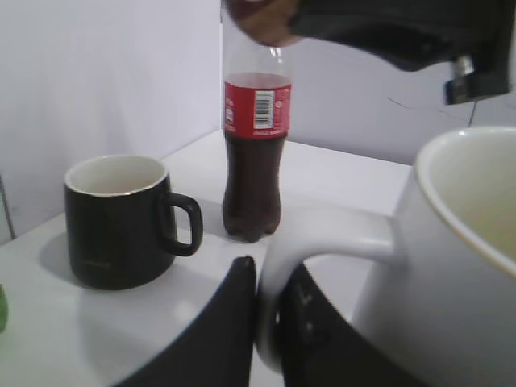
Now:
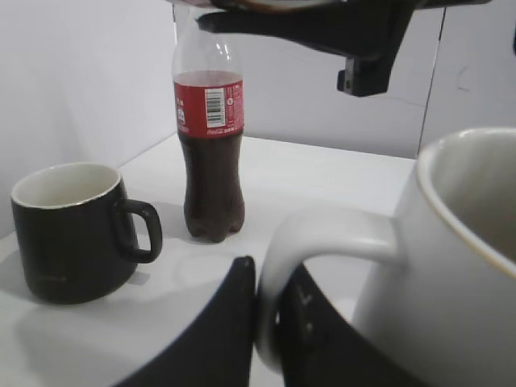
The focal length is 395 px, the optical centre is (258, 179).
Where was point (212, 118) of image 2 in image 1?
[259, 120]
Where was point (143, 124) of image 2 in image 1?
[186, 120]
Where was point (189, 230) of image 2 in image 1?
[225, 228]
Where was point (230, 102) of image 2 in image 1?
[278, 105]
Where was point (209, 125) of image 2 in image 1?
[256, 126]
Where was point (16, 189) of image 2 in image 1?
[69, 175]
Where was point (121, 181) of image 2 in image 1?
[168, 175]
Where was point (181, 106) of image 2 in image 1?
[230, 106]
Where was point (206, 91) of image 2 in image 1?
[257, 93]
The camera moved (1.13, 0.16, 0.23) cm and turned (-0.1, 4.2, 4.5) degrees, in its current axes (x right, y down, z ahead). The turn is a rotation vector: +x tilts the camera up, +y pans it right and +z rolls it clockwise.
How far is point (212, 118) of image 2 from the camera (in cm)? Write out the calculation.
Match in image 1: (259, 120)
Lens distortion: small
Corrected for the turn = (259, 120) rotated by (0.1, -4.2, -4.5) degrees = (225, 120)
Parallax in x = 225 - 212 = 13 px
Pixels from centre = 225 - 258 = -33 px
Depth = (focal length · move right - pixels from centre · move ahead) / parallax = (395 · 1.13 - (-33) · 0.23) / 13 = (446.35 - (-7.59)) / 13 = 453.94 / 13 = 34.9 cm
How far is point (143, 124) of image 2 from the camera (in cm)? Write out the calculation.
Match in image 1: (186, 120)
Lens distortion: small
Corrected for the turn = (186, 120) rotated by (0.1, -4.2, -4.5) degrees = (151, 125)
Parallax in x = 151 - 143 = 8 px, too small to triangulate
Estimated depth ≈ 60.6 cm
